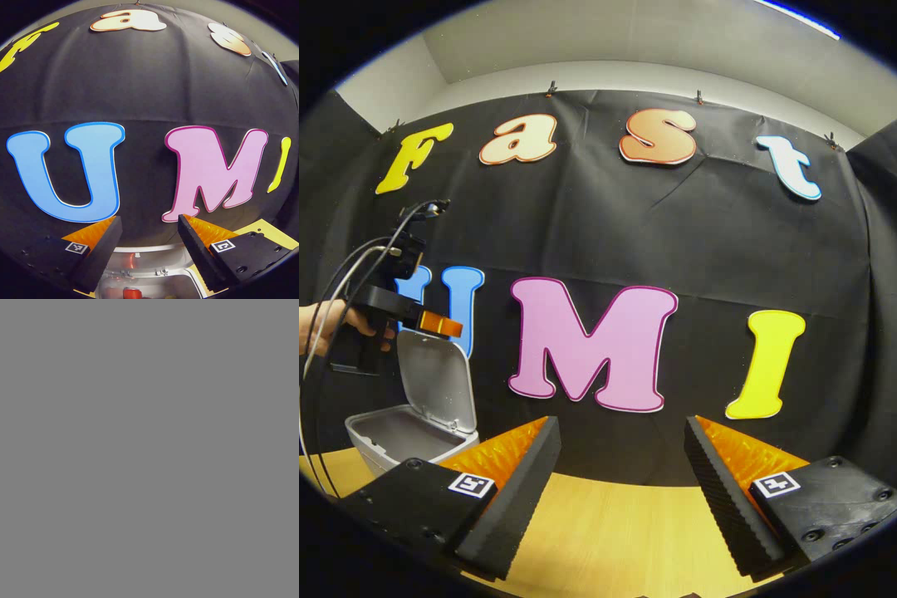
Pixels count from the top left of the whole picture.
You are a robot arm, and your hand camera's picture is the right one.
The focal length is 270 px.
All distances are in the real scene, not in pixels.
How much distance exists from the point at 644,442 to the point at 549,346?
1.131ft

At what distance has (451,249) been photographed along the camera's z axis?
596 millimetres

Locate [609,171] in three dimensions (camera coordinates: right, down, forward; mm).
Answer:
(22, -351, 575)

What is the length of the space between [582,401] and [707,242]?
0.493 meters

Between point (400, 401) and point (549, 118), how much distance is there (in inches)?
41.67

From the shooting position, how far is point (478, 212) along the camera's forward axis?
0.598 metres

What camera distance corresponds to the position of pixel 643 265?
1.795 feet

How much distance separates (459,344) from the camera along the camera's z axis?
0.588m

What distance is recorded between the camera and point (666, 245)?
1.789ft

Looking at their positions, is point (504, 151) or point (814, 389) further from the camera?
point (504, 151)

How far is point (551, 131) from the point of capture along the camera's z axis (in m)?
0.602

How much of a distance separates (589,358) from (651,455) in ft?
1.085

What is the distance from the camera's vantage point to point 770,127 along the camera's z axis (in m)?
0.542

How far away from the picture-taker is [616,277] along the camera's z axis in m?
0.551

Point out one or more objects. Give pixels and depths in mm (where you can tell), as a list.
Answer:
- tabletop (612, 531)
- raised lid (439, 380): 371 mm
- bin (392, 432)

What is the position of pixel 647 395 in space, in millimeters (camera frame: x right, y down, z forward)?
(106, 239, 536)
